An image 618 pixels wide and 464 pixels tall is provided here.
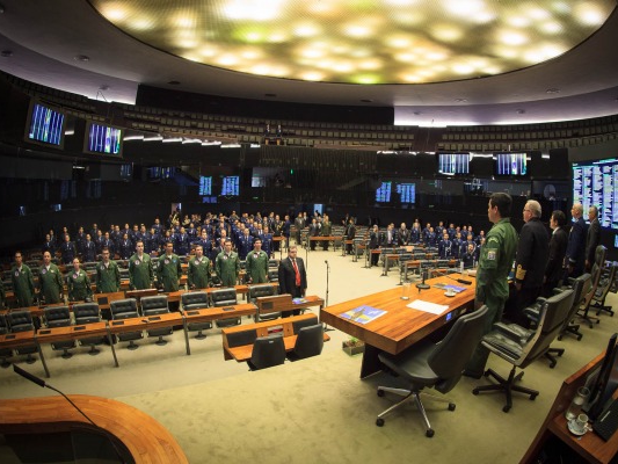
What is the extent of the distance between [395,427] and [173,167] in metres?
19.7

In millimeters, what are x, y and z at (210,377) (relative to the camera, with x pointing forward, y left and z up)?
(6164, 1530, -2264)

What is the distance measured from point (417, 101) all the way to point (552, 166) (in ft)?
27.7

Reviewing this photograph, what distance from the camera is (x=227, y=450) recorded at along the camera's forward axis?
106 inches

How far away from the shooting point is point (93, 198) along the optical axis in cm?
1662

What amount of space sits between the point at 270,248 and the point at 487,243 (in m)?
12.1

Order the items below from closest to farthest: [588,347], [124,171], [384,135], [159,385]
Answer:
[588,347]
[159,385]
[124,171]
[384,135]

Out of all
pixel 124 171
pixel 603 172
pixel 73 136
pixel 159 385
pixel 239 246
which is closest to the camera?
pixel 159 385

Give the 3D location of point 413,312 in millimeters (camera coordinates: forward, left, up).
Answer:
(3529, -941, -725)

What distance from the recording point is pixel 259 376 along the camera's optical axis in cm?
369

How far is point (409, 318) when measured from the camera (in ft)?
11.1

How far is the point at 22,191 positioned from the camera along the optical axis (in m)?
11.6

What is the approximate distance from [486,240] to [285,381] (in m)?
2.30

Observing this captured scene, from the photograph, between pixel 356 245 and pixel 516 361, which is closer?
pixel 516 361

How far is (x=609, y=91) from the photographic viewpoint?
16.6m

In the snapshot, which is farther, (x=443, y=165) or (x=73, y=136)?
(x=443, y=165)

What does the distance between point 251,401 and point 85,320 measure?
540 cm

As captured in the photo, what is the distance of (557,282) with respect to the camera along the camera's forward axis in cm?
554

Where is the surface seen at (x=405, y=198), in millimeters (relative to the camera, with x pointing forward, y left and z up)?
(22443, -5515, 1889)

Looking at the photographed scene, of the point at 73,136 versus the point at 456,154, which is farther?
the point at 456,154

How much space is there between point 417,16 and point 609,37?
5.36m

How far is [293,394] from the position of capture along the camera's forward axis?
3.36m

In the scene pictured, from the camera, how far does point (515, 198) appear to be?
17.4m
